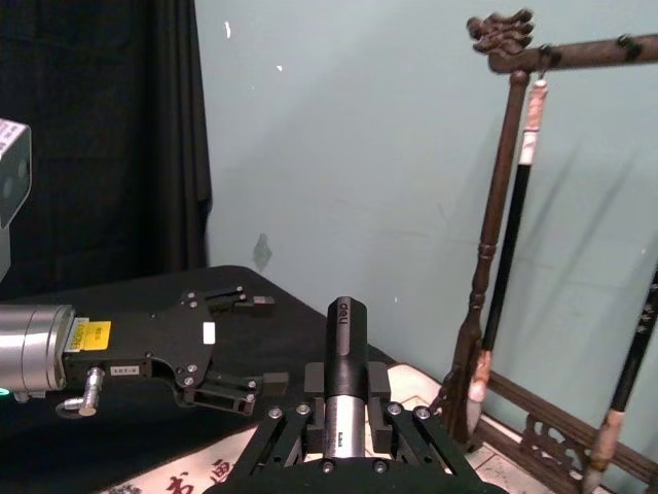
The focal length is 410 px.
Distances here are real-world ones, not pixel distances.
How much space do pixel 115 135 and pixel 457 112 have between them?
0.665 metres

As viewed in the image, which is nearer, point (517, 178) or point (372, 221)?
point (517, 178)

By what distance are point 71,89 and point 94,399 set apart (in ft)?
2.218

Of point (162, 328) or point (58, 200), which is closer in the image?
point (162, 328)

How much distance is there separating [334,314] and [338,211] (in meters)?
0.422

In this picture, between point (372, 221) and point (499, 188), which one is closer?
point (499, 188)

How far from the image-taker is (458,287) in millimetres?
462

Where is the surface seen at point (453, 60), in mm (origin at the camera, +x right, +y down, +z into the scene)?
(131, -199, 425)

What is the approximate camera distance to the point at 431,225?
0.478m

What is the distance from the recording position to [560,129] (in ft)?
1.190

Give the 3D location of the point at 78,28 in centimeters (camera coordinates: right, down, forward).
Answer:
(-44.0, -38.6, 70.0)

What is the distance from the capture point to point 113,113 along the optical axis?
0.774 metres

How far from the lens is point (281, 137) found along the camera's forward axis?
67.0cm

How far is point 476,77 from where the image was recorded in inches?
16.15

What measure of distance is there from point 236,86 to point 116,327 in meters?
0.590

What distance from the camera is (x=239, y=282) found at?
684 mm

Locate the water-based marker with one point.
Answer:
(346, 339)

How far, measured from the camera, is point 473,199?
1.427 feet
